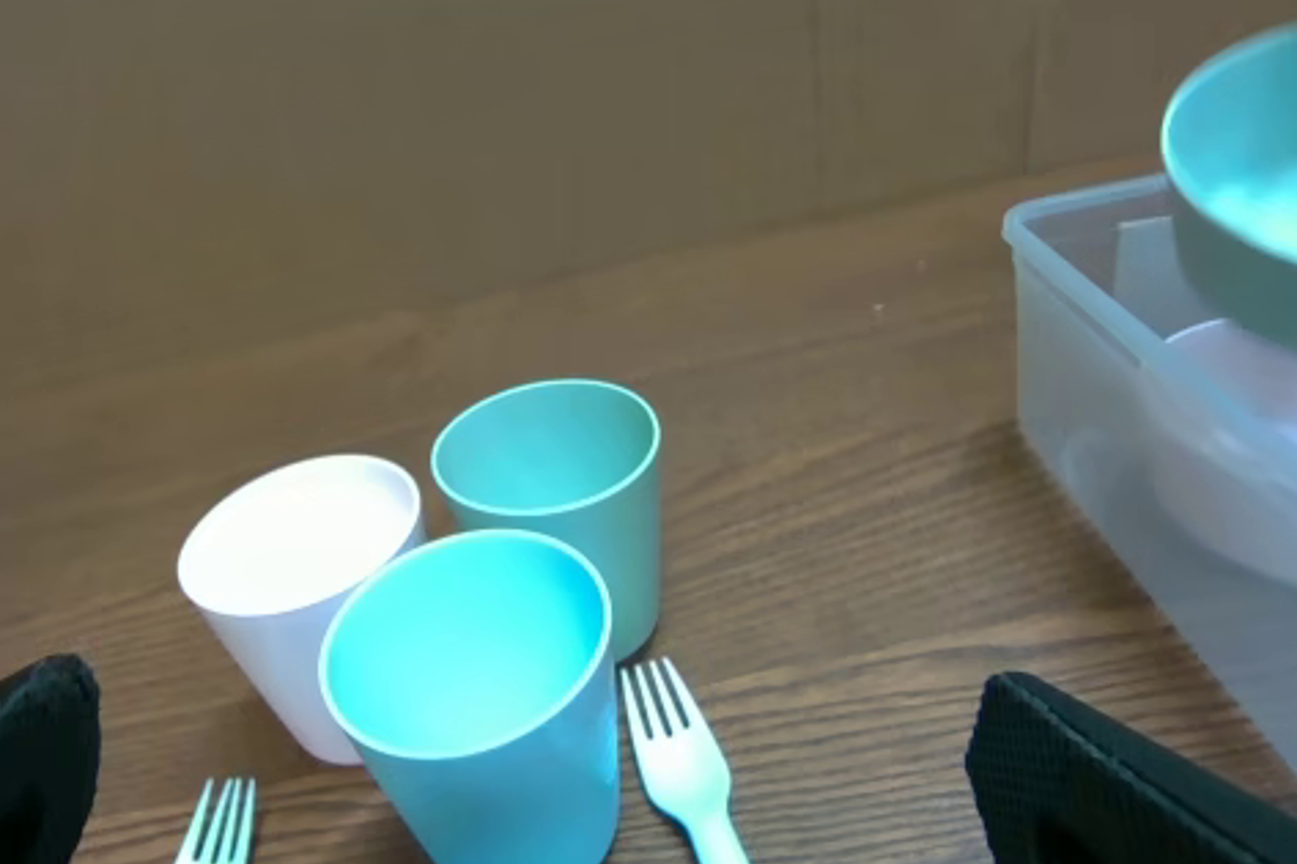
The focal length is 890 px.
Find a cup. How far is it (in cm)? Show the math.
Position in the image: (281, 549)
Opposite edges: (258, 692), (328, 456)
Size in pixels = sqrt((328 - 258)^2 + (692 - 456)^2) = 246 px
Real size: about 7.8 cm
Depth = focal length * real size / size in pixels = 890 * 7.8 / 246 = 28.2 cm
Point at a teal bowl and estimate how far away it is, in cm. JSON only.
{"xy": [1292, 111], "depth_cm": 26.4}
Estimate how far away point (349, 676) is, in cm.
23.1
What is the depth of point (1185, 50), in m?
0.583
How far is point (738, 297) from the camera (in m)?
0.541
